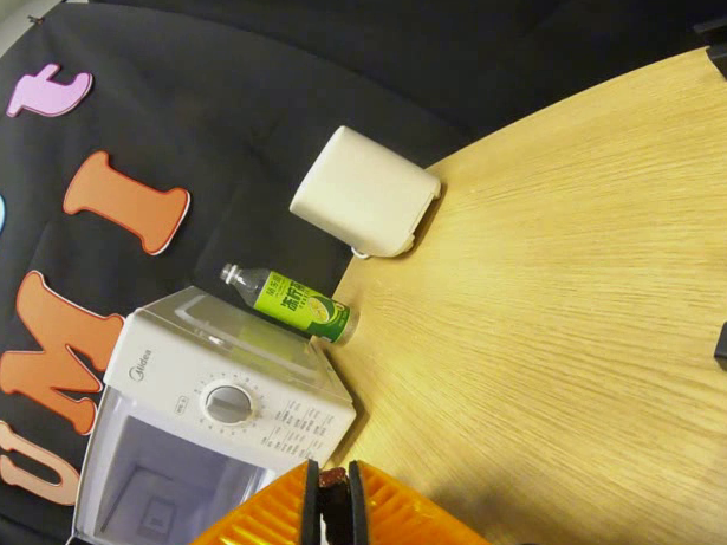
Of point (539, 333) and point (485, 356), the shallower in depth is point (539, 333).
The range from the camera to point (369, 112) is 75 cm.
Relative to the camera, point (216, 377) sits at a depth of 27 cm.
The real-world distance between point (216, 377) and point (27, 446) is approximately 88 cm.
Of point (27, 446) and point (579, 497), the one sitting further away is point (27, 446).
